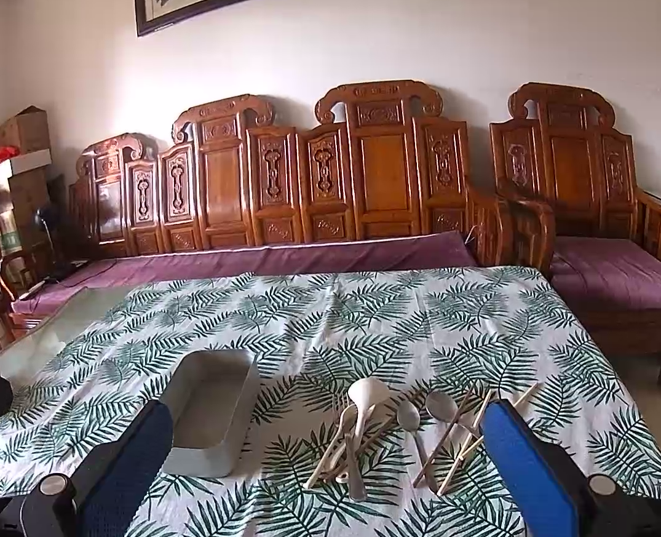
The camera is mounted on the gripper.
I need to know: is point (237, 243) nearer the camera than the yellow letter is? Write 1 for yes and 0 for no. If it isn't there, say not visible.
not visible
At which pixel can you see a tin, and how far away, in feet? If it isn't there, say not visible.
(212, 414), 1.6 ft
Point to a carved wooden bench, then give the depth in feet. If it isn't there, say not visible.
(332, 192), 5.0 ft
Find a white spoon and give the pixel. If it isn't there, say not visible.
(367, 398)
